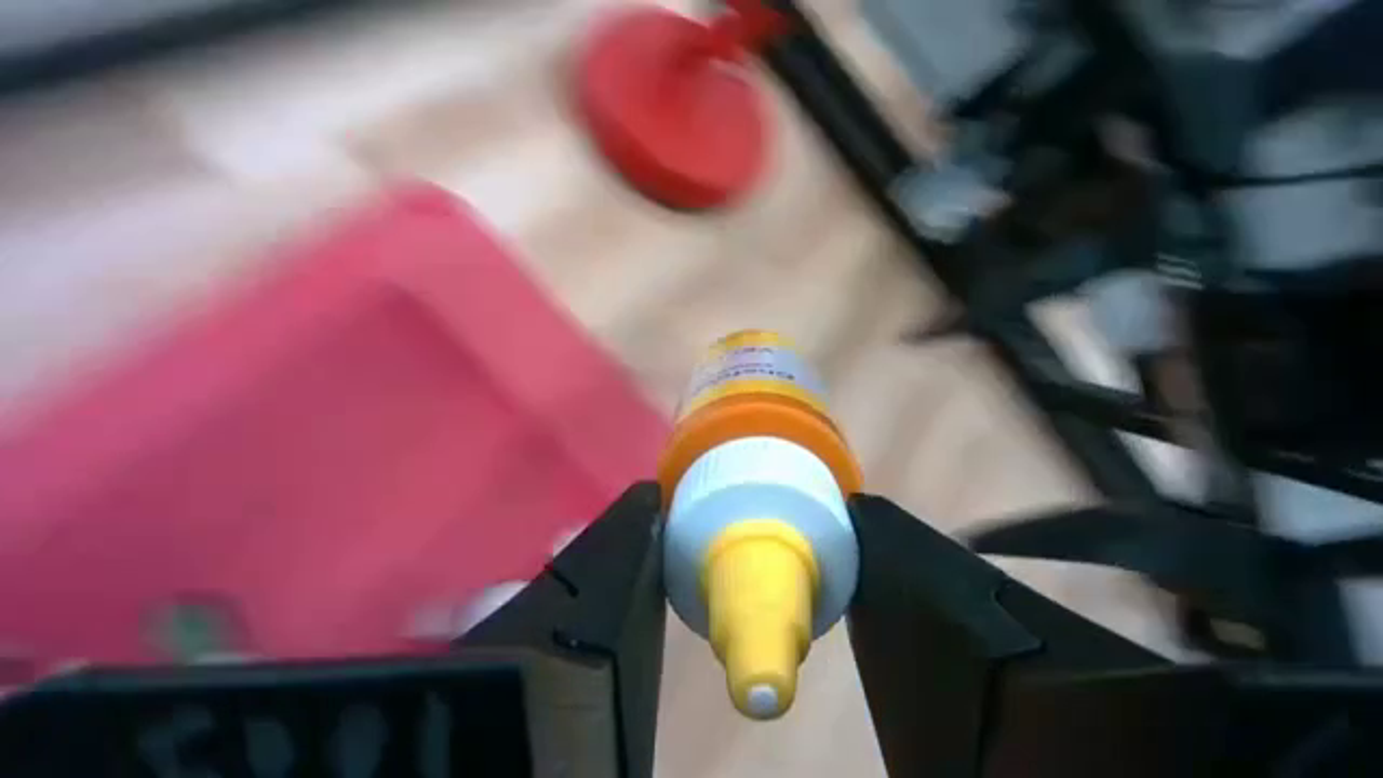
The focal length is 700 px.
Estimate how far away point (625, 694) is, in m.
0.068
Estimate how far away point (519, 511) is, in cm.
33.0
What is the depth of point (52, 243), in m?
0.262
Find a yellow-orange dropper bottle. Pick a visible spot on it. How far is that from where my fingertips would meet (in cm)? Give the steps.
Where the fingertips would meet: at (762, 517), depth ~ 11.0 cm
Yellow-orange dropper bottle: at (757, 467), depth ~ 9.0 cm
Forward = object depth - fingertip depth = 9.0 - 11.0 = -2.0 cm
Right of the fingertips ~ -0.2 cm
Down from the fingertips ~ -1.0 cm
Distance = sqrt(forward**2 + right**2 + down**2) = sqrt((-2.0)**2 + (-0.2)**2 + (-1.0)**2) = 2.2 cm
